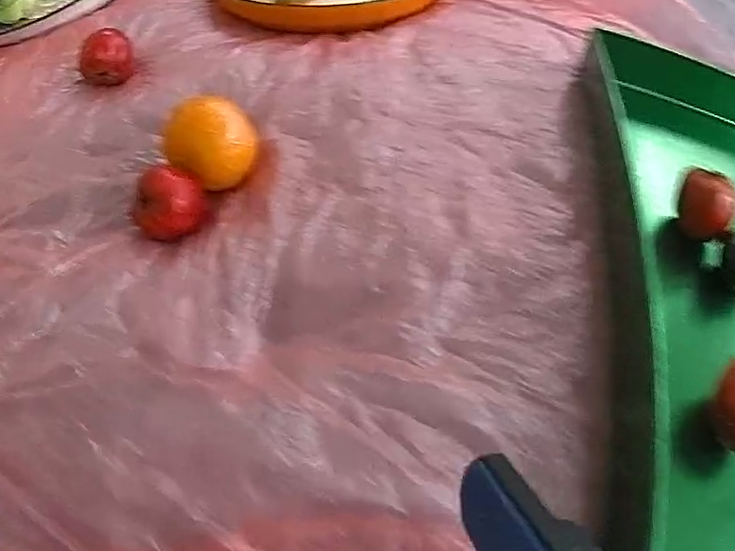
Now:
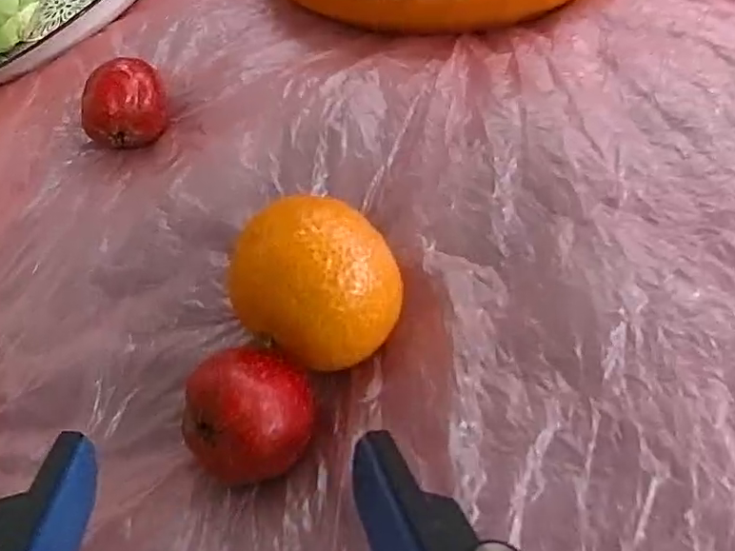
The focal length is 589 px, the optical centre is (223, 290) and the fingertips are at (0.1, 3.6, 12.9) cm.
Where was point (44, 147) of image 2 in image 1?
[48, 80]
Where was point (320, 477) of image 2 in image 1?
[204, 237]
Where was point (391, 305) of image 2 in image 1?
[249, 147]
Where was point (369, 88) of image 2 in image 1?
[256, 56]
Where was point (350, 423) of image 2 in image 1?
[223, 215]
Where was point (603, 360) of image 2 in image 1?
[361, 179]
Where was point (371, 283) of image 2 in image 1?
[237, 135]
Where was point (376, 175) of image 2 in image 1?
[253, 98]
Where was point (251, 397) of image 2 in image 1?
[169, 181]
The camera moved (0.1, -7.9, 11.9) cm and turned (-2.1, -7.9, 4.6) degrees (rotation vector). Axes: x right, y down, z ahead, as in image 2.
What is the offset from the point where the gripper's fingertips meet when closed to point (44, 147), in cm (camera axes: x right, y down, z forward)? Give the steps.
Match in image 1: (48, 80)
Lens distortion: too large to triangulate
Estimated depth ≈ 23.6 cm
Right of the camera ≈ -7.6 cm
Down from the camera ≈ -6.0 cm
From the fingertips = (right, down, depth) − fingertips = (-7.6, -6.0, 23.6) − (0.1, 3.6, 12.9) = (-7.7, -9.6, 10.7) cm
Between the fingers? no
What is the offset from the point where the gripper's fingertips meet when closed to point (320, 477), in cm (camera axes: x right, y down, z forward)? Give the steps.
Match in image 1: (204, 237)
Lens distortion: small
With the camera's turn undone = (204, 237) rotated by (2.1, 7.9, -4.6) degrees = (280, 213)
Disparity in y = 213 − 477 = -264 px
Pixels from centre = 213 − 290 = -77 px
Depth = (focal length × move down − pixels from centre × move ahead) ÷ disparity = (589 × (-7.9) − (-77) × 11.9) ÷ (-264) = (-4653.1 − (-916.3)) ÷ (-264) = -3736.8 ÷ (-264) = 14.2 cm
Right of the camera ≈ 2.4 cm
Down from the camera ≈ 4.7 cm
From the fingertips = (right, down, depth) − fingertips = (2.4, 4.7, 14.2) − (0.1, 3.6, 12.9) = (2.3, 1.1, 1.3) cm
Between the fingers? maybe
